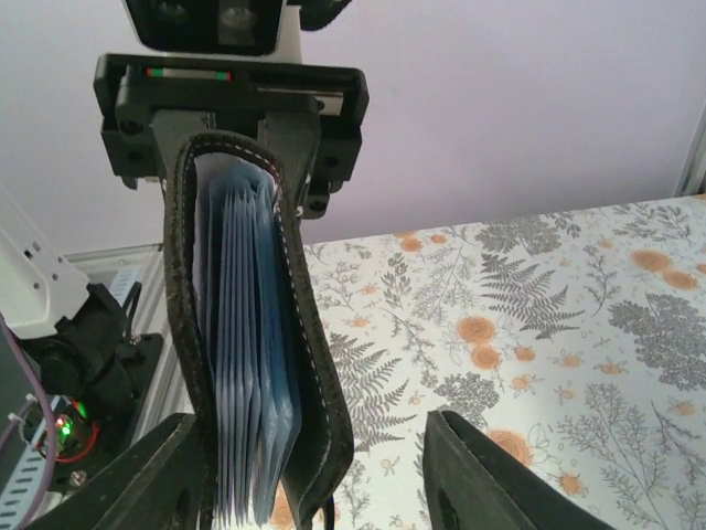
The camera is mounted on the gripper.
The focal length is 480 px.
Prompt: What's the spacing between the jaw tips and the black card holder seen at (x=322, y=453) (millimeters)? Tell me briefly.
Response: Measured from the fingertips, the black card holder seen at (x=322, y=453) is 10mm away.

